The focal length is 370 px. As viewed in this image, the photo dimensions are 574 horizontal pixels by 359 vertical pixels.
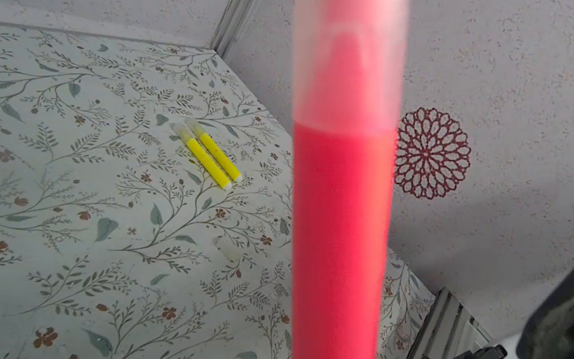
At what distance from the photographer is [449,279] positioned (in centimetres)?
72.0

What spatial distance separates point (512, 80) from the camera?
0.591 metres

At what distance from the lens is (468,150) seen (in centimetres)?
65.6

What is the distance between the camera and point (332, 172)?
0.164 feet

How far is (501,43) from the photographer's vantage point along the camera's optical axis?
23.24 inches

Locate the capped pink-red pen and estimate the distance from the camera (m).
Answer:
(344, 247), 0.053 m

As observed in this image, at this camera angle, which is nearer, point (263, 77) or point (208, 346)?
point (208, 346)

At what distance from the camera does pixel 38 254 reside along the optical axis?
38.5 cm

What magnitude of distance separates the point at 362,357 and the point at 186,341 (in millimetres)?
377

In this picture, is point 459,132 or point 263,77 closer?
point 459,132

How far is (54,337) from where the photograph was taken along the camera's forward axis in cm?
34.5

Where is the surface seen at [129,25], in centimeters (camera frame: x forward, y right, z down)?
(76.0, -29.9, -28.2)

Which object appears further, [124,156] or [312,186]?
[124,156]

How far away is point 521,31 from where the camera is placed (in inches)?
22.40

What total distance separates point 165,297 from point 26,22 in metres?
0.491

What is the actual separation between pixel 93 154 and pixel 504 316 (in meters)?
0.734

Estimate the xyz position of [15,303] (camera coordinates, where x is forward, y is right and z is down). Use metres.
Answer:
(0.348, -0.227, 0.098)

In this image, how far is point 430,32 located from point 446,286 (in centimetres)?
47.0
